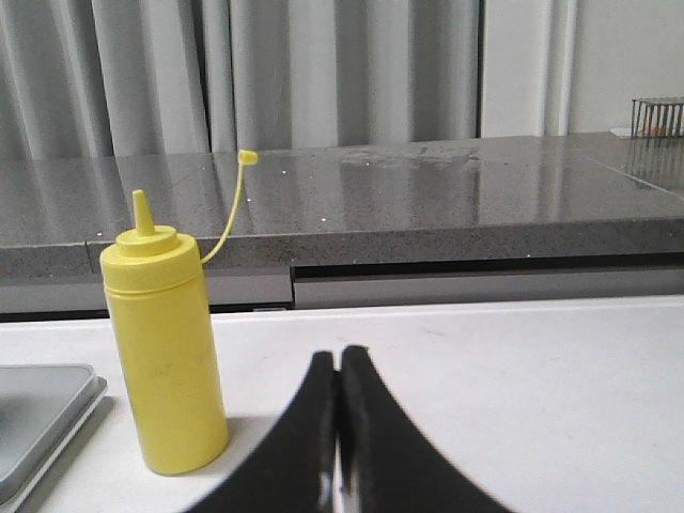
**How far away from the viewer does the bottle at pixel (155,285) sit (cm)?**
33.2 centimeters

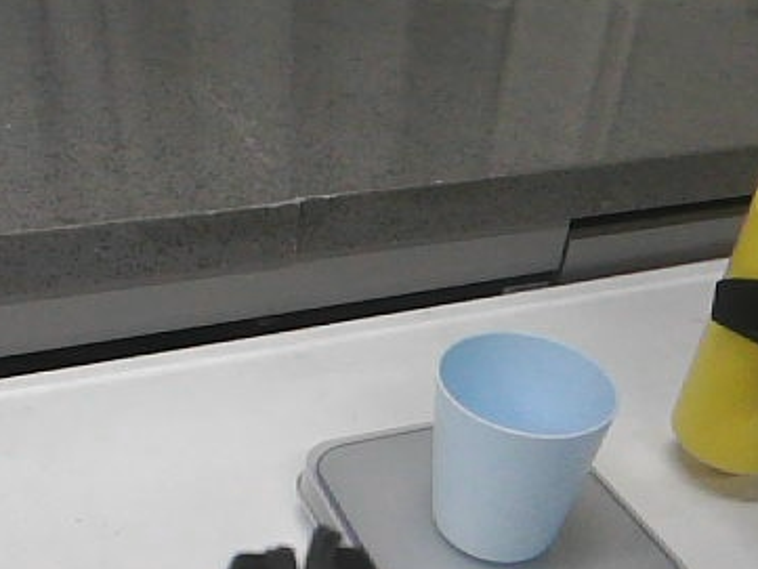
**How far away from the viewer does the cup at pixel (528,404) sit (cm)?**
46.0 centimeters

